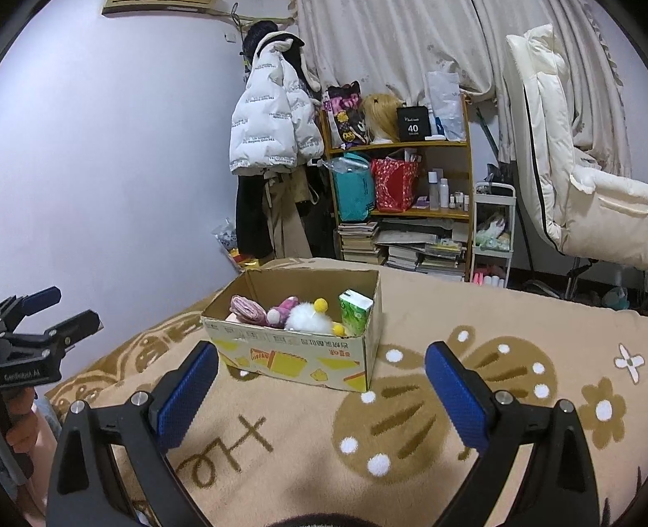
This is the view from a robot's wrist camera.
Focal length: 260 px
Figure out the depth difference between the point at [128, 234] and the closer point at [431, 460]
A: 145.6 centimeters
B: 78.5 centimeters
B
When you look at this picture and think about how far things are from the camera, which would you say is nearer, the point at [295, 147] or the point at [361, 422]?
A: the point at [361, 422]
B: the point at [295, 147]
A
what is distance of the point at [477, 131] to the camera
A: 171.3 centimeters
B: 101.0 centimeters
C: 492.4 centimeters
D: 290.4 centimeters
B
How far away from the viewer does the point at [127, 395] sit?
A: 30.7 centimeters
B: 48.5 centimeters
A
